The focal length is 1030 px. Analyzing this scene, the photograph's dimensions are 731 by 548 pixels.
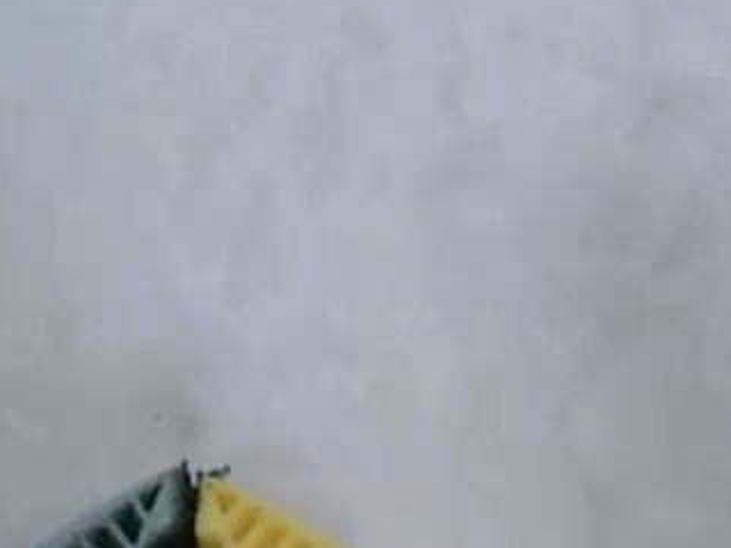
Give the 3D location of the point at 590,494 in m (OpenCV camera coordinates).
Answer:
(0.035, 0.034, 0.165)

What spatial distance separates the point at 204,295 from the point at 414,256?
3.7 cm

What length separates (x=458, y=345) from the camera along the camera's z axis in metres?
0.174

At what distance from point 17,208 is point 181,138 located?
0.033 metres

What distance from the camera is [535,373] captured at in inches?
6.78

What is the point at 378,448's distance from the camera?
0.167 meters

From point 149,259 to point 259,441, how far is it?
0.039 meters

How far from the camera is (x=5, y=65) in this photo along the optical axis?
0.643 ft

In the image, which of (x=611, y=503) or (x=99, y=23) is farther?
(x=99, y=23)

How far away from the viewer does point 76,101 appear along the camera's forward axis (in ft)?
0.632

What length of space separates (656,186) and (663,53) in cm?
2.8

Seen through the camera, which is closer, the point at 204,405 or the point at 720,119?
the point at 204,405

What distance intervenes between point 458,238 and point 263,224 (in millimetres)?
34

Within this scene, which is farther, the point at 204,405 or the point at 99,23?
the point at 99,23

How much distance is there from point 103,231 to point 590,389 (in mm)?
88

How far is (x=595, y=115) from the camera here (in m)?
0.192

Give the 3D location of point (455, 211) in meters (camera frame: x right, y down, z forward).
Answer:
(0.016, -0.011, 0.184)

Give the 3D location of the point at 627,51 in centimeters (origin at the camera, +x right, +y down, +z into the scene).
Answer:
(4.8, -4.1, 19.8)

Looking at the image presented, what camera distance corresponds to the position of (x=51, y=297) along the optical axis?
17.6 cm

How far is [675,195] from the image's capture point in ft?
0.610

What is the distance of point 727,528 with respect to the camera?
0.163 meters
